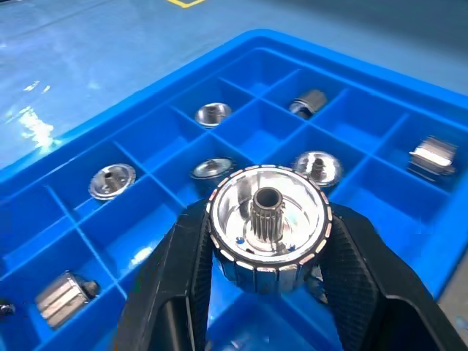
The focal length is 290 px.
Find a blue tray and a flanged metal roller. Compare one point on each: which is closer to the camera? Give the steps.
Blue tray: at (46, 215), depth ≈ 19.7 cm
Flanged metal roller: at (270, 215), depth ≈ 8.0 cm
Depths: 8.0 < 19.7
Answer: flanged metal roller
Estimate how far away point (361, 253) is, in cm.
6.7
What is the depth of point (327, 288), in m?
0.084
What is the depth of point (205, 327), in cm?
7.4
